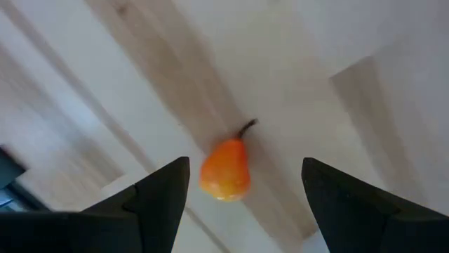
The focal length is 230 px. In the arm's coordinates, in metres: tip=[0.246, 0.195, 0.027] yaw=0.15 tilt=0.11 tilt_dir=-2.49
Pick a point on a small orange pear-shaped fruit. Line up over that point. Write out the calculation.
Small orange pear-shaped fruit: pixel (226, 169)
Spot straight below the gripper: (247, 134)
Error right in the image ≈ -0.011 m
Error up in the image ≈ -0.012 m
Image right, in the arm's axes = (cos(yaw), sin(yaw)) = (cos(0.15), sin(0.15)) = (0.989, 0.149)
Image up, in the arm's axes = (-sin(yaw), cos(yaw)) = (-0.149, 0.989)
Move = error right × image right + error up × image up = -0.011 × (0.989, 0.149) + (-0.012) × (-0.149, 0.989) = (-0.009, -0.014) m
New position = tip + move = (0.246, 0.195) + (-0.009, -0.014) = (0.237, 0.181) m
Distance to move = √((-0.009)² + (-0.014)²) = 0.017 m
Lined up before moving (within 0.02 m)? 0.017 < 0.02, so yes
